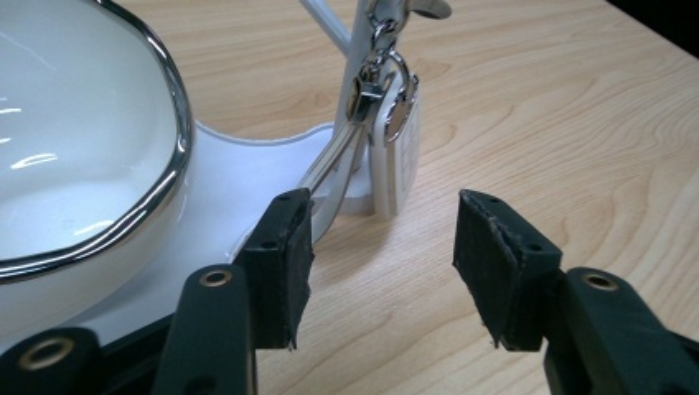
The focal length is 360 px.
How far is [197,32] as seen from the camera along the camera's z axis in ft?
0.92

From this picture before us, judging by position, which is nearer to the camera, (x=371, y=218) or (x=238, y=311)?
(x=238, y=311)

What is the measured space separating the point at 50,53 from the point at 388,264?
17.5 centimetres

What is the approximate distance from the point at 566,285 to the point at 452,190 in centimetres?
16.3

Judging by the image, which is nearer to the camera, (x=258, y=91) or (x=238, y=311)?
(x=238, y=311)

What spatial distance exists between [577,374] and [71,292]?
128 mm

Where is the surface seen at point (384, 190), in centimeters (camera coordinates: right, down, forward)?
(1.7, -0.4, 17.3)

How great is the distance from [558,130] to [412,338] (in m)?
0.21

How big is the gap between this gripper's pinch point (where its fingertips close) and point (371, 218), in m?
0.09

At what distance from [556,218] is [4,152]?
0.951 feet

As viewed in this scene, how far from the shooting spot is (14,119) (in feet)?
0.48

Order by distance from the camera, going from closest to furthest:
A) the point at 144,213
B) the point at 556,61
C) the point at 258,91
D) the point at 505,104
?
the point at 144,213 → the point at 258,91 → the point at 505,104 → the point at 556,61

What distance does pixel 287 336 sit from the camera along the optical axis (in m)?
0.08

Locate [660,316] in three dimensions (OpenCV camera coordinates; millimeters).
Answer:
(173, 66, 198)

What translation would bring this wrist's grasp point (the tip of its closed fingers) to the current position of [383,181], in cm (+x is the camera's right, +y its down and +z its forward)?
(0.6, -1.5, 5.6)

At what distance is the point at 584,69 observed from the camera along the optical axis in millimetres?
339

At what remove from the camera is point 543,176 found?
24.7cm

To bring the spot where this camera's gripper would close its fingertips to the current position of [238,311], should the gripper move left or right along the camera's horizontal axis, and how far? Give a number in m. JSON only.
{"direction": "left", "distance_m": 0.028}

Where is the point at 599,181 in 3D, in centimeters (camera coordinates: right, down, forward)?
(17.7, -1.1, 25.2)

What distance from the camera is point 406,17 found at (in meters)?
0.13

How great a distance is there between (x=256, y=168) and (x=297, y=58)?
0.12m

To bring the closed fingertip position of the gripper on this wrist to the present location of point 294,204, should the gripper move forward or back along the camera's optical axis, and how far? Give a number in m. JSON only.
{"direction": "back", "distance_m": 0.020}

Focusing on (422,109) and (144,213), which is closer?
(144,213)

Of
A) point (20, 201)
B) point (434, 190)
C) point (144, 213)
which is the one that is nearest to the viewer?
point (144, 213)

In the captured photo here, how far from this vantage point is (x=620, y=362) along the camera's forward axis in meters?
0.05

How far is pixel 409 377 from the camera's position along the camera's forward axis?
161mm

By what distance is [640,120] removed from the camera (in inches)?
11.98
